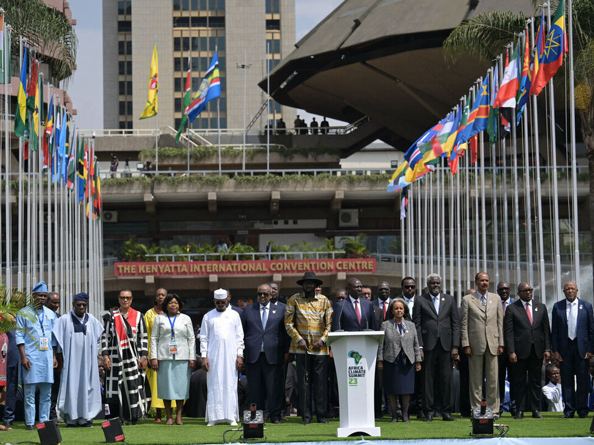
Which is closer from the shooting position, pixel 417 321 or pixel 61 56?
pixel 417 321

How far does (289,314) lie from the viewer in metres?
12.3

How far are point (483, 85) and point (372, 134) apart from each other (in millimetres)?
29925

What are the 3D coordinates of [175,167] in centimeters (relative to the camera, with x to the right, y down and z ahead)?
(-669, -305, 4937)

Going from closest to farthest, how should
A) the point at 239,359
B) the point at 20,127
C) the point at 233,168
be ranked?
the point at 239,359 < the point at 20,127 < the point at 233,168

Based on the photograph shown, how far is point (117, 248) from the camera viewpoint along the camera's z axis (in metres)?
44.1

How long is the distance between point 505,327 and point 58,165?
14.9 meters

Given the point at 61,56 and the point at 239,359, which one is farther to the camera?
the point at 61,56

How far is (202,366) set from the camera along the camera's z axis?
1263 cm

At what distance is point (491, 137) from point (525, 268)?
42.8 ft

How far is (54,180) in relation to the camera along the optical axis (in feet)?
77.4

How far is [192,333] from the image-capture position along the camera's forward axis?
42.4ft

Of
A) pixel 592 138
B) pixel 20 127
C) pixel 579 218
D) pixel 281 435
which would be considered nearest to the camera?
pixel 281 435

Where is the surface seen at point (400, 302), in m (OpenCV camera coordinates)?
(1.43, 1.10, 12.40)

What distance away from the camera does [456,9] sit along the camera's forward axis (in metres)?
39.6

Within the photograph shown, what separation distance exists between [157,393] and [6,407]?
7.03 ft

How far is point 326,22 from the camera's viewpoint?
47.2 metres

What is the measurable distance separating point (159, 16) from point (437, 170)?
178 feet

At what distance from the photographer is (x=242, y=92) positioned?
78.2m

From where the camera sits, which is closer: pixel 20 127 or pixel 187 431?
pixel 187 431

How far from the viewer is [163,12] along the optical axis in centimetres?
7936

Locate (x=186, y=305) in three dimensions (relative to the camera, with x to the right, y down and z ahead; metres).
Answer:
(-5.07, 3.80, 41.31)

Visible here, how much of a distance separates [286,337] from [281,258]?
87.0 ft
